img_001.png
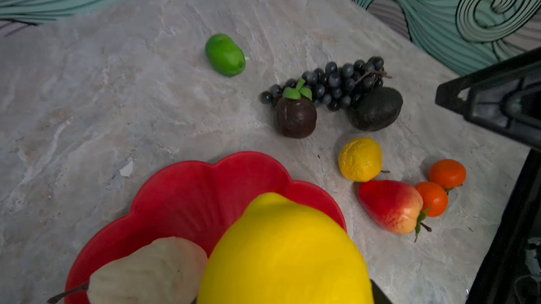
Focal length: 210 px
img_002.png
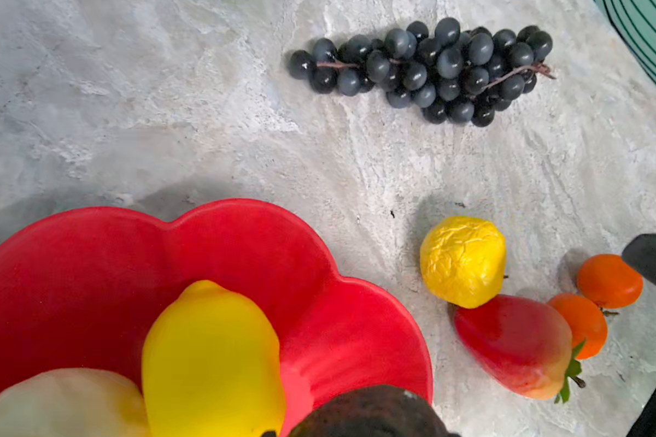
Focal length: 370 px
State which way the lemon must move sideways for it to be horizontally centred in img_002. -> left
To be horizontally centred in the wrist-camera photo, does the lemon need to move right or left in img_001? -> left
